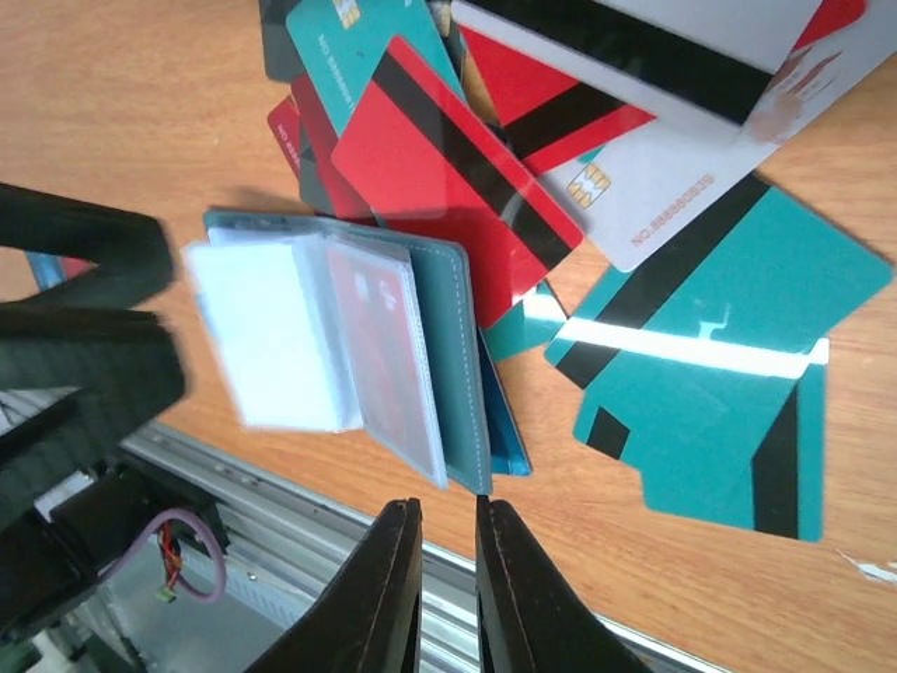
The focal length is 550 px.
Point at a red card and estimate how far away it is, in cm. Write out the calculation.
Pixel: (415, 150)
Endpoints: (363, 95), (536, 282)
Size in pixels = √((536 − 363)² + (282 − 95)²) = 255 px
Actual size ≈ 8.5 cm
Distance = focal length × actual size ÷ size in pixels = 550 × 8.5 ÷ 255 = 18.3 cm
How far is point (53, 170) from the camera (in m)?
0.331
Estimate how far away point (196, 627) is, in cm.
57.5
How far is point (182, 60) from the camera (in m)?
0.229
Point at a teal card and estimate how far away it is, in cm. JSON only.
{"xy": [341, 35], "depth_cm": 17.8}
